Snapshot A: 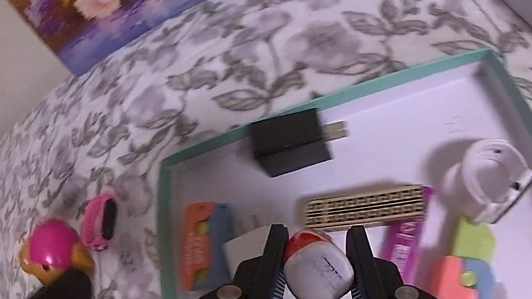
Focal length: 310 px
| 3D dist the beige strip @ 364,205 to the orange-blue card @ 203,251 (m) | 0.12 |
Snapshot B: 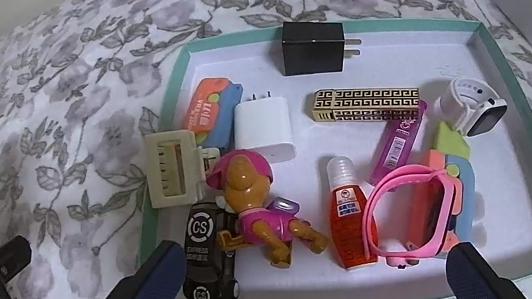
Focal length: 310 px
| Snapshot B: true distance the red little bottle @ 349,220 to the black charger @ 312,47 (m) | 0.14 |
